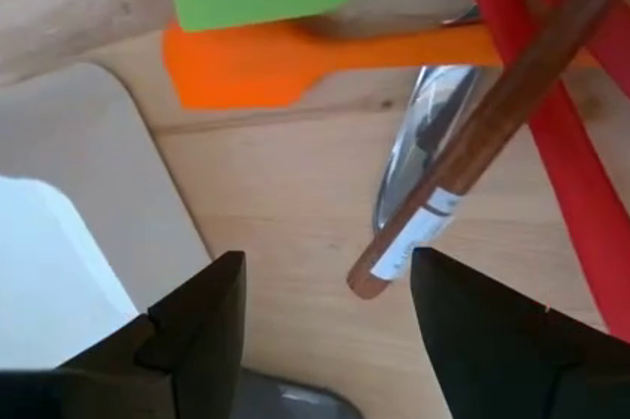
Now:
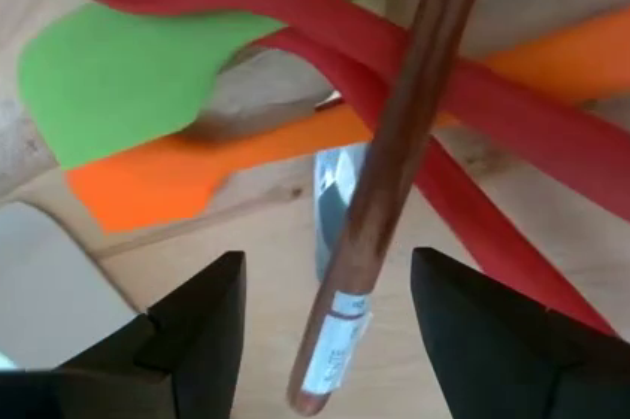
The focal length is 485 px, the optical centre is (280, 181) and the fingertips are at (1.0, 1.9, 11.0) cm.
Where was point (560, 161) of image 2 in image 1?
out of view
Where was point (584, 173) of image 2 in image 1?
out of view
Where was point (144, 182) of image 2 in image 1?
[243, 64]
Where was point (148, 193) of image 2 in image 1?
[244, 75]
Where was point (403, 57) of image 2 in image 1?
out of view
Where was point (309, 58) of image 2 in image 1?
out of view
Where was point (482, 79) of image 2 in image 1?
out of view
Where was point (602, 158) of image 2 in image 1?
out of view
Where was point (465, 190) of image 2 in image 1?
[571, 131]
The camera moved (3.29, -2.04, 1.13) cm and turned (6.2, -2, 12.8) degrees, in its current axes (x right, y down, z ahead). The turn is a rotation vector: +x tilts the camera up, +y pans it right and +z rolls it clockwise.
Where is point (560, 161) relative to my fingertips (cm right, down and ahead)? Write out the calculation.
Match in image 1: out of view, so can't triangulate
Depth ≈ 10.0 cm
Right of the camera = (x − centre x) × depth ÷ focal length = (560 − 280) × 10.0 ÷ 485 = 5.8 cm
Down from the camera = (y − centre y) × depth ÷ focal length = (161 − 181) × 10.0 ÷ 485 = -0.4 cm
From the fingertips = (right, down, depth) − fingertips = (5.8, -0.4, 10.0) − (1.0, 1.9, 11.0) = (4.8, -2.3, -1.0) cm
Between the fingers? no
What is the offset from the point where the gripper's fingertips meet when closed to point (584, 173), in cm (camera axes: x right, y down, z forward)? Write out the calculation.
Match in image 1: out of view, so can't triangulate
Depth ≈ 9.9 cm
Right of the camera = (x − centre x) × depth ÷ focal length = (584 − 280) × 9.9 ÷ 485 = 6.2 cm
Down from the camera = (y − centre y) × depth ÷ focal length = (173 − 181) × 9.9 ÷ 485 = -0.2 cm
From the fingertips = (right, down, depth) − fingertips = (6.2, -0.2, 9.9) − (1.0, 1.9, 11.0) = (5.2, -2.1, -1.1) cm
Between the fingers? no
